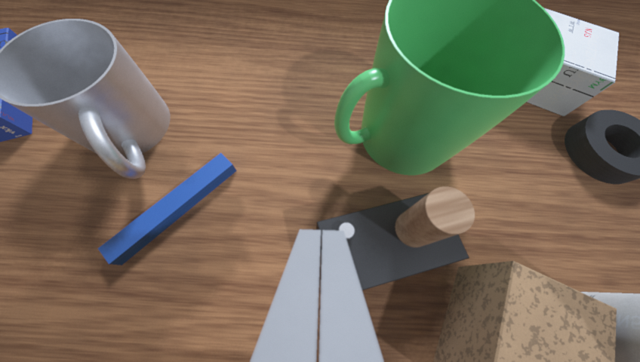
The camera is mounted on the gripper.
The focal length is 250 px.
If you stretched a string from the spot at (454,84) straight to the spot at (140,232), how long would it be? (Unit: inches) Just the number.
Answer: 10
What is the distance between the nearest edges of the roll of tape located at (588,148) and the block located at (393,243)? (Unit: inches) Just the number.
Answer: 6
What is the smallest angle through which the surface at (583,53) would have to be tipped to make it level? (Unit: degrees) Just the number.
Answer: 0
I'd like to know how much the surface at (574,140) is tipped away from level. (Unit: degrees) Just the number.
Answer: 90
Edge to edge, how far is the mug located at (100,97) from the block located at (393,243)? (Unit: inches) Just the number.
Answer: 5
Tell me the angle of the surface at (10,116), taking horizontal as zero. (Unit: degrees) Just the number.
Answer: 90
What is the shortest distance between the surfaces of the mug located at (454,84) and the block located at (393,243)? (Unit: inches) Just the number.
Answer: 1
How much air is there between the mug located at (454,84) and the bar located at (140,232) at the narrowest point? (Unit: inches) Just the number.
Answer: 3
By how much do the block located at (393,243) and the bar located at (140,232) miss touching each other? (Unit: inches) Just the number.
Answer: 3
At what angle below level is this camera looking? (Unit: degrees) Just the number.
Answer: 68
